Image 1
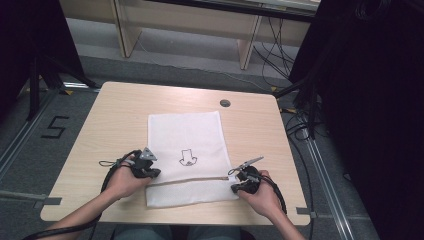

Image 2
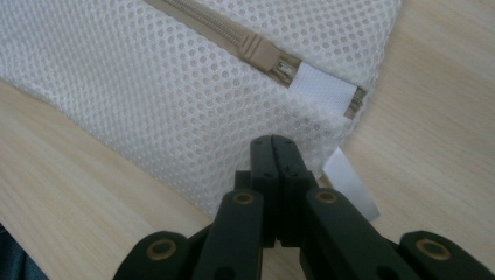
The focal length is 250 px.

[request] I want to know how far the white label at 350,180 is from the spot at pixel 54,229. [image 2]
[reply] 144 mm
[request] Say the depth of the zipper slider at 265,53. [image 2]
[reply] 111 mm
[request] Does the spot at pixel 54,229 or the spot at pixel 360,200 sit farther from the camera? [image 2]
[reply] the spot at pixel 54,229
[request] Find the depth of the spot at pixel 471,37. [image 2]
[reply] 112 mm
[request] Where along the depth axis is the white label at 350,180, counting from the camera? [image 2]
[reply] 99 mm
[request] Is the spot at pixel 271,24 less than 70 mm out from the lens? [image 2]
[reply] no
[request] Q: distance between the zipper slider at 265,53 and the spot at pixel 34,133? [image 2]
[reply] 131 mm
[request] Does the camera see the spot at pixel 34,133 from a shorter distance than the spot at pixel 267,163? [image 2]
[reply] no
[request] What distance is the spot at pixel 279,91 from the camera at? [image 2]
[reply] 101 mm
